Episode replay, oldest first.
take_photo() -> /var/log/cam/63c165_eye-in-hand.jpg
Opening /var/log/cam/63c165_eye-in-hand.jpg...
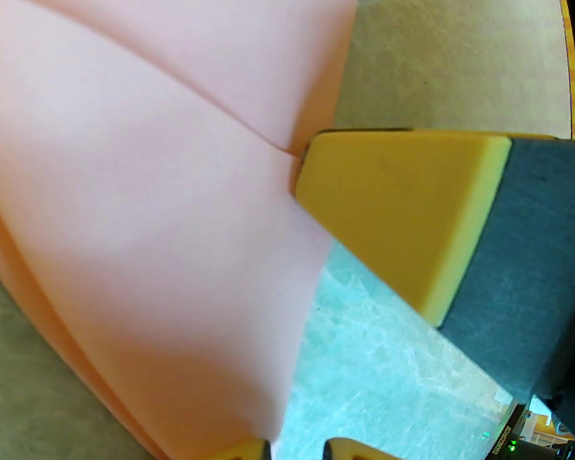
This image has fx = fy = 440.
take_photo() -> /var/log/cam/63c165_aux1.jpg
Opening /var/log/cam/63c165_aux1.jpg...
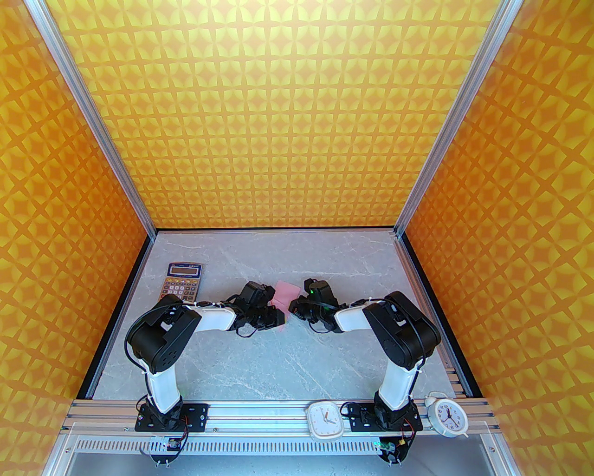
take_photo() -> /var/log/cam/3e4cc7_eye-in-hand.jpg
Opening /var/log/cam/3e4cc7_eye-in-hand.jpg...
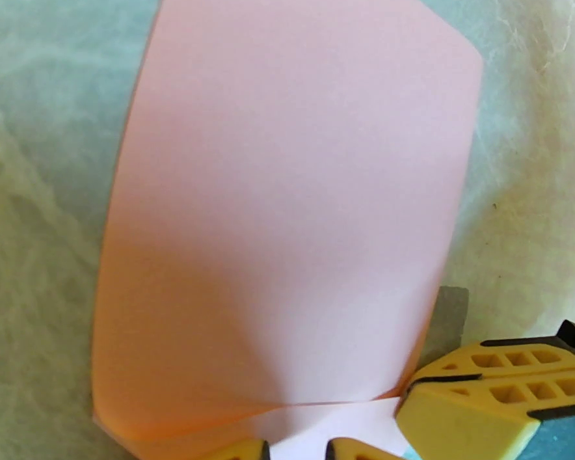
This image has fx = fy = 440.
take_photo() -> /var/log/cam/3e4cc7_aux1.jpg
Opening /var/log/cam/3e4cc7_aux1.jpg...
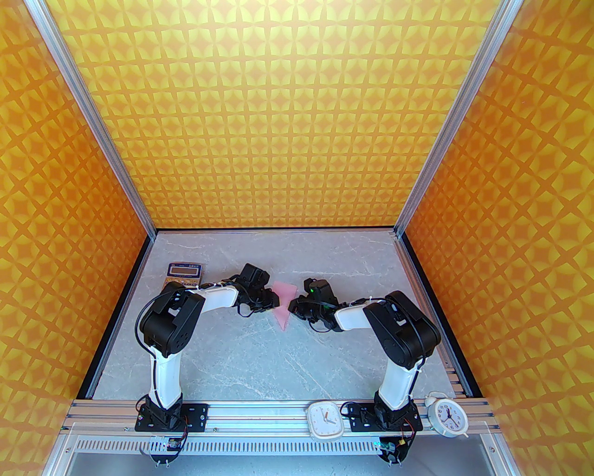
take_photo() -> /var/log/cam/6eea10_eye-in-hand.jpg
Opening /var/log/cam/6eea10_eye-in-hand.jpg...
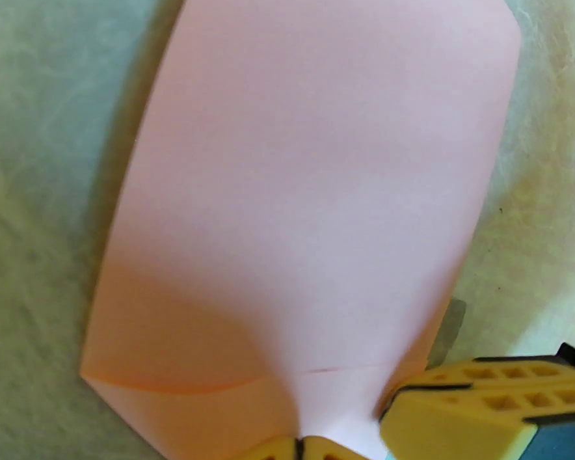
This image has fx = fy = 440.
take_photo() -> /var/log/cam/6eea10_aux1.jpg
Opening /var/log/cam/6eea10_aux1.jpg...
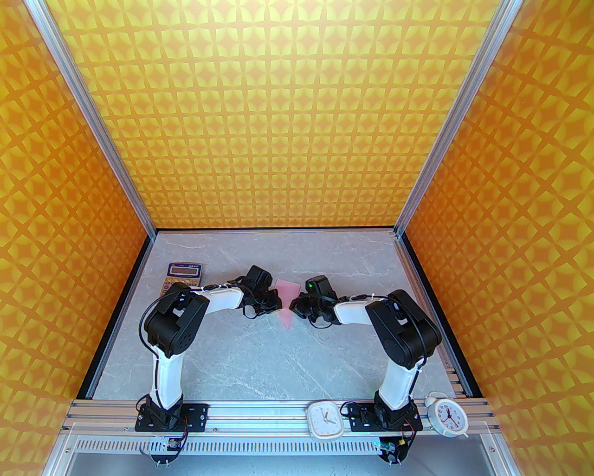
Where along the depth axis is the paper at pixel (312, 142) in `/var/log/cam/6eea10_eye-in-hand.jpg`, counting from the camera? 0.072 m, roughly.
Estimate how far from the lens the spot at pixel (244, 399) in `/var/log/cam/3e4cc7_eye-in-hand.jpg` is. Looks like 0.085 m.
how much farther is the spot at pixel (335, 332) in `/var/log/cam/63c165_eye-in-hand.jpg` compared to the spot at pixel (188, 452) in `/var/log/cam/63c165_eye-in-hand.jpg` 0.033 m farther.
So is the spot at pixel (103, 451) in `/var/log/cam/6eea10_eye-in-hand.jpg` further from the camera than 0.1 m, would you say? no
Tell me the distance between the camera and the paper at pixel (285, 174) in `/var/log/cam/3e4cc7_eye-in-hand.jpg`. It's about 0.081 m away.
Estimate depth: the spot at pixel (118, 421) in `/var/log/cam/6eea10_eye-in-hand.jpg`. Depth: 0.062 m.
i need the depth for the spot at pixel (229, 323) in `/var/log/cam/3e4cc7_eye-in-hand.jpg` Estimated at 0.079 m.
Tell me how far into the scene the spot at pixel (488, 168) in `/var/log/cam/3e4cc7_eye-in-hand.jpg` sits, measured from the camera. Roughly 0.136 m from the viewpoint.
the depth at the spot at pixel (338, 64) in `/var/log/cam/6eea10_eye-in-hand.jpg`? About 0.071 m from the camera.
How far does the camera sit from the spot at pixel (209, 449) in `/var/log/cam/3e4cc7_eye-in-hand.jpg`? 0.081 m.
